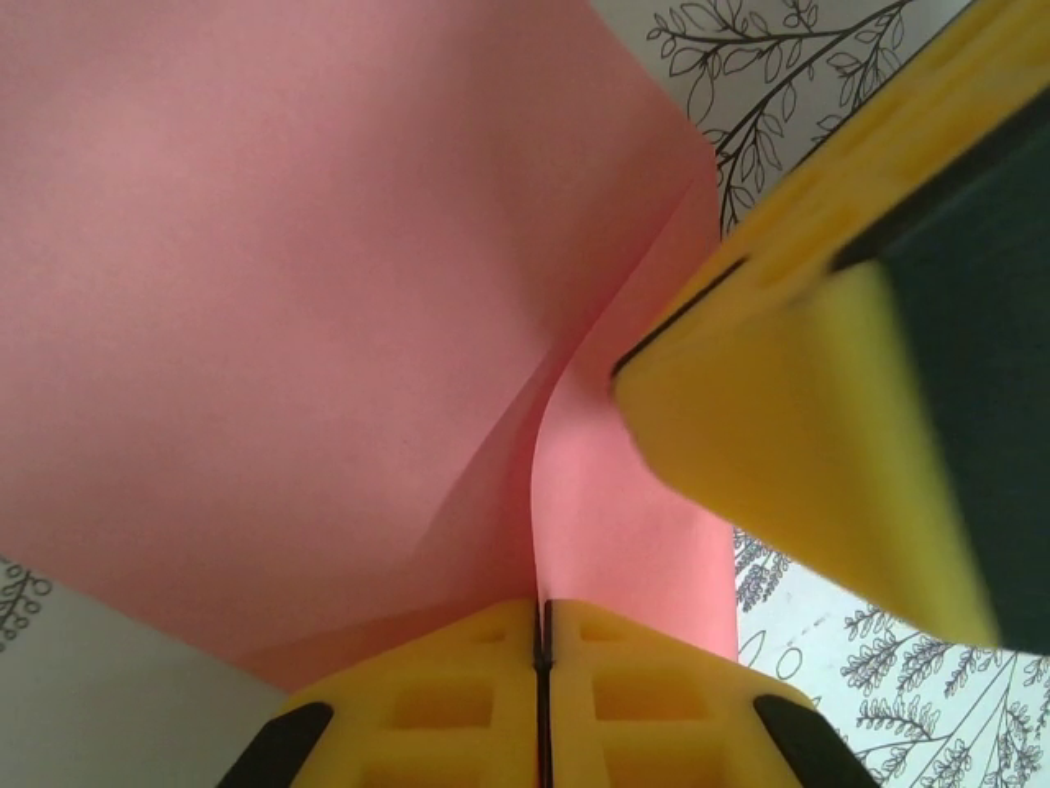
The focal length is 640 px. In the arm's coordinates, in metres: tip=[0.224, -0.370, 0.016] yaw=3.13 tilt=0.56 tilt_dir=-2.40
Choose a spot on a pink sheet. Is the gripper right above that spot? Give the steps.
Pink sheet: pixel (322, 242)
Where the gripper would land: (537, 624)
Offset right in the picture ≈ -0.028 m
Offset up in the picture ≈ 0.055 m
Picture right, in the arm's axes = (cos(yaw), sin(yaw)) = (cos(3.13), sin(3.13)) = (-1.000, 0.012)
Picture up, in the arm's axes = (-sin(yaw), cos(yaw)) = (-0.012, -1.000)
Move = offset right * picture right + offset up * picture up = -0.028 * (-1.000, 0.012) + 0.055 * (-0.012, -1.000) = (0.027, -0.055) m
Target = tip + move = (0.224, -0.370) + (0.027, -0.055) = (0.251, -0.425) m
Distance to move = sqrt(0.027^2 + (-0.055)^2) = 0.061 m
Lined up (within 0.02 m)? 0.061 >= 0.02, so no
